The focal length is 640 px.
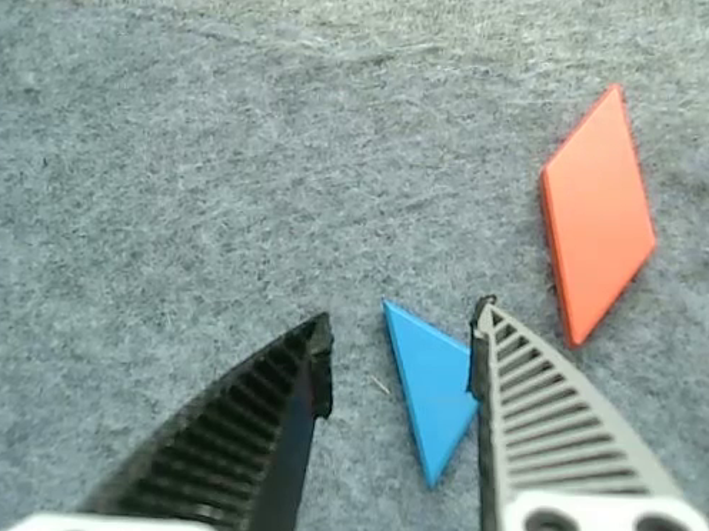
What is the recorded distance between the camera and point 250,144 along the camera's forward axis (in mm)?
193

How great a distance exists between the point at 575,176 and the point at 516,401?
0.091 metres

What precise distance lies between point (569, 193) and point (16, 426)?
0.161 meters

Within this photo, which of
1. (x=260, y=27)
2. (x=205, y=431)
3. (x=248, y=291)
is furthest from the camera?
(x=260, y=27)

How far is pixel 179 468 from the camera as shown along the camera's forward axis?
0.089 meters

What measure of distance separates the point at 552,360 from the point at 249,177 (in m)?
0.113

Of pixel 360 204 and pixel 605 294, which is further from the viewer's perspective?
pixel 360 204

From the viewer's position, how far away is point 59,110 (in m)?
0.202

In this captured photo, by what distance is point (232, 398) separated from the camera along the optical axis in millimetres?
104

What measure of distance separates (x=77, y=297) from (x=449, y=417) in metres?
0.109

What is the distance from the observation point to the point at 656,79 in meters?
0.185

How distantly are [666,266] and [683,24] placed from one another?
0.075 metres

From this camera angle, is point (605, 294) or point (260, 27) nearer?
point (605, 294)

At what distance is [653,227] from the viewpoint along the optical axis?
0.174 meters

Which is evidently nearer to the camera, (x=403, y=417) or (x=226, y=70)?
(x=403, y=417)

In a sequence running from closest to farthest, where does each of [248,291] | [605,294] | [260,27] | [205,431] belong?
[205,431], [605,294], [248,291], [260,27]

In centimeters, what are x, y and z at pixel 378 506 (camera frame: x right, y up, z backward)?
(0.6, -6.0, -16.5)

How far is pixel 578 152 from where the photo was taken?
172 millimetres

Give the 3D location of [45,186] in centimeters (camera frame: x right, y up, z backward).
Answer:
(-9.3, 2.4, -19.6)

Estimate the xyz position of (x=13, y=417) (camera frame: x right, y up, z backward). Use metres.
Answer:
(-0.092, -0.041, -0.179)

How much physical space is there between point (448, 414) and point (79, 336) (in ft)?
0.340

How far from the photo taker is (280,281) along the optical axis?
0.593 feet

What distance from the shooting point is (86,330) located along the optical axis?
0.601ft
